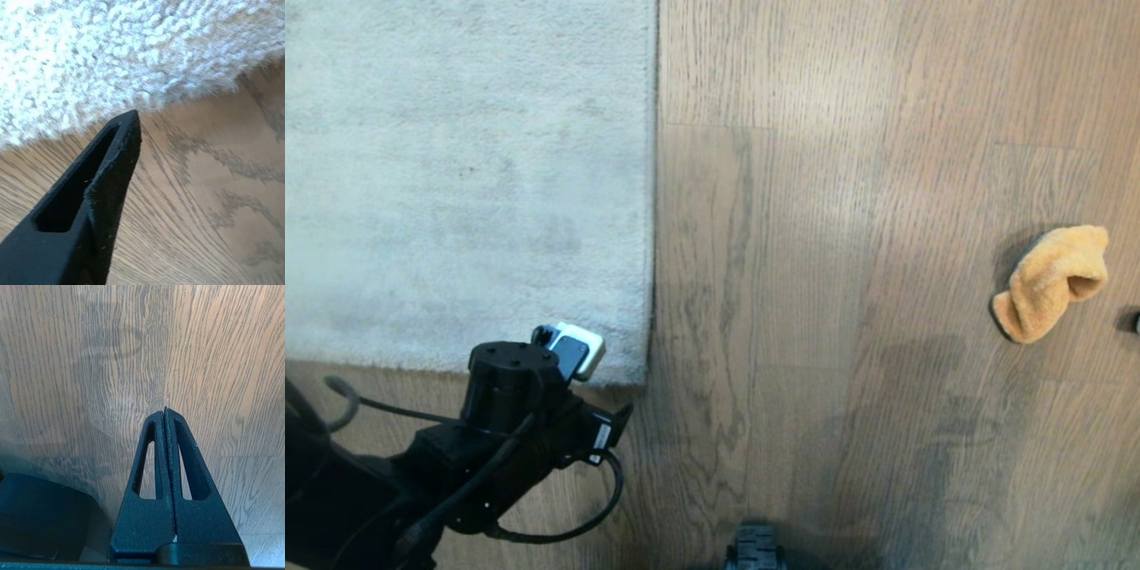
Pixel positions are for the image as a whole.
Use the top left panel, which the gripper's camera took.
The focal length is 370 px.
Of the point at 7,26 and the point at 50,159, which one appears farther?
the point at 50,159

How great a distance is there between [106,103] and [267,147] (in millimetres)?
112

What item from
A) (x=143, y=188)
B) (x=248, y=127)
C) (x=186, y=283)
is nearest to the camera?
(x=248, y=127)

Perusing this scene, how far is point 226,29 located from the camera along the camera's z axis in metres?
0.137

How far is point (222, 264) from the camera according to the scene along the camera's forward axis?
1.177 ft

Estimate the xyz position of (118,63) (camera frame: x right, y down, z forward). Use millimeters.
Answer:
(-8, -30, 147)

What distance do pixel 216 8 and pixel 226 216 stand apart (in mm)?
194

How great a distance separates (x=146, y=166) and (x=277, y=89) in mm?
92

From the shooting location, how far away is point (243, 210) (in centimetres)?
28.1

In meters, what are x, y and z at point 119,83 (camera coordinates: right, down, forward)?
(-0.008, -0.024, 0.153)

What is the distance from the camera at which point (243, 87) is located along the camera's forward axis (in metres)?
0.183

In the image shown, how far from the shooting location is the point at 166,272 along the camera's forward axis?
36.0 cm

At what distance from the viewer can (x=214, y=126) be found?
8.06 inches

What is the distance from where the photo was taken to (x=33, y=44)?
0.144 meters

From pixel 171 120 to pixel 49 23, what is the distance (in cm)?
8.4

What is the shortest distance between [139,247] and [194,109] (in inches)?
6.35

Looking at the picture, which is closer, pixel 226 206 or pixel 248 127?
pixel 248 127

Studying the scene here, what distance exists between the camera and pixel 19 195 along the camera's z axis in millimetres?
244

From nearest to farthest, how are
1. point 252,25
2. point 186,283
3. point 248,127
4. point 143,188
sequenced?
1. point 252,25
2. point 248,127
3. point 143,188
4. point 186,283

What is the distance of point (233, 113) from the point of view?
197 millimetres

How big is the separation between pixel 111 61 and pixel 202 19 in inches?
1.51

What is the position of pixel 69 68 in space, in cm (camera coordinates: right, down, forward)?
(-2.7, -2.8, 15.0)

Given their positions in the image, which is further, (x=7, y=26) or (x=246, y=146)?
(x=246, y=146)
